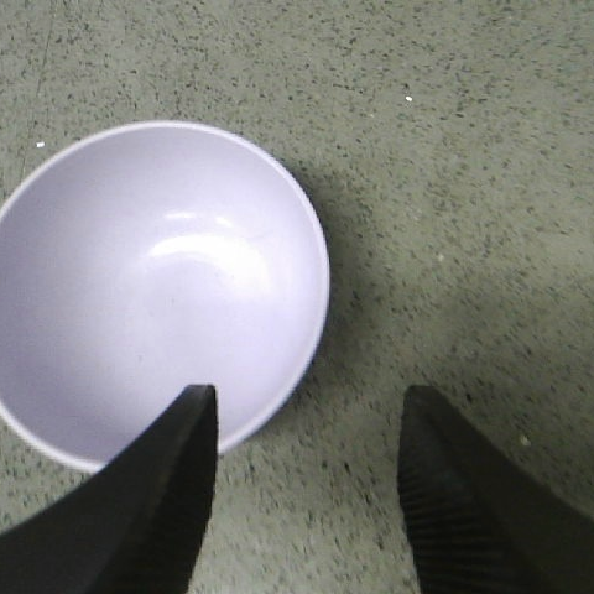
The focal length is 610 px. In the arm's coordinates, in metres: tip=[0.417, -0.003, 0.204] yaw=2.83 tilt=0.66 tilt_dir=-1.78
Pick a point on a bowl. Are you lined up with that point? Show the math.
Bowl: pixel (155, 265)
Spot straight below the gripper: (332, 447)
Offset right in the picture ~ -0.081 m
Offset up in the picture ~ 0.078 m
Picture right, in the arm's axes = (cos(yaw), sin(yaw)) = (cos(2.83), sin(2.83)) = (-0.952, 0.307)
Picture up, in the arm's axes = (-sin(yaw), cos(yaw)) = (-0.307, -0.952)
Move = offset right * picture right + offset up * picture up = -0.081 * (-0.952, 0.307) + 0.078 * (-0.307, -0.952) = (0.053, -0.099) m
New position = tip + move = (0.417, -0.003) + (0.053, -0.099) = (0.470, -0.102) m
Length of the move = sqrt(0.053**2 + (-0.099)**2) = 0.112 m
Lined up (within 0.02 m)? 0.112 >= 0.02, so no
